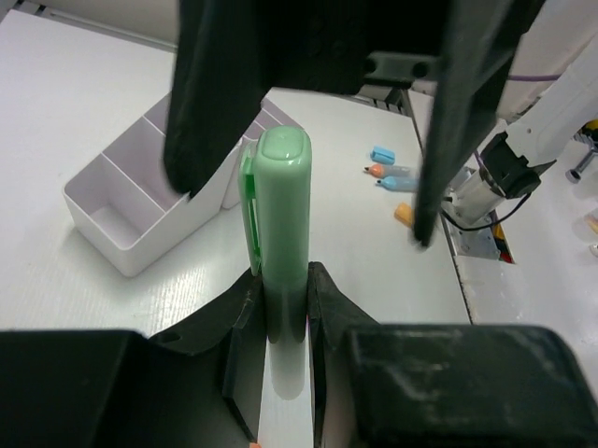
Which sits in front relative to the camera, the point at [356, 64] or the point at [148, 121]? point at [356, 64]
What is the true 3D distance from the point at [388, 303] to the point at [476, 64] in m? 0.433
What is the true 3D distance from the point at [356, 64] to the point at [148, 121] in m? 0.288
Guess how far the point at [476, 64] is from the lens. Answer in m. 0.081
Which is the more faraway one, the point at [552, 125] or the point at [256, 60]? point at [552, 125]
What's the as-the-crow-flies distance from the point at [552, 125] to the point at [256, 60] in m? 0.459
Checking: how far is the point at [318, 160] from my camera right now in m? 0.585
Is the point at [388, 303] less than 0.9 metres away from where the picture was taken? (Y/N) Y
